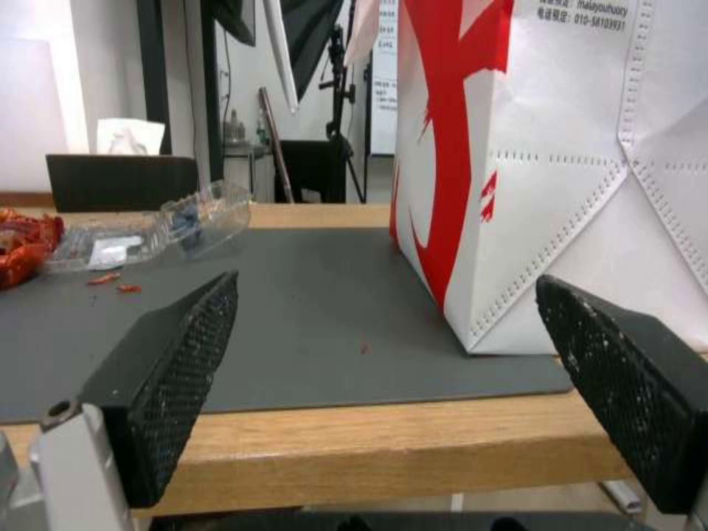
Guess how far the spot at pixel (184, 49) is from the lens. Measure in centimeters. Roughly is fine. The spot at pixel (184, 49) sits about 109cm away.
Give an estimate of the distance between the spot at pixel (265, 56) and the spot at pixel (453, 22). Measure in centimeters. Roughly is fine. About 265cm apart.
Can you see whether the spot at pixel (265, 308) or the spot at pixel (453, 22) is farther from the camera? Probably the spot at pixel (265, 308).
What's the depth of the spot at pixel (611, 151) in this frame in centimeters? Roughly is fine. The spot at pixel (611, 151) sits about 21cm away.
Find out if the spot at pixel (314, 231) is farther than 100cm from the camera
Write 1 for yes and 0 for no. 0
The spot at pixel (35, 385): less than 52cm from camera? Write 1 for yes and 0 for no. 1
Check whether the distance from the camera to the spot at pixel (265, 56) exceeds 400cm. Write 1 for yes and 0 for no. 0
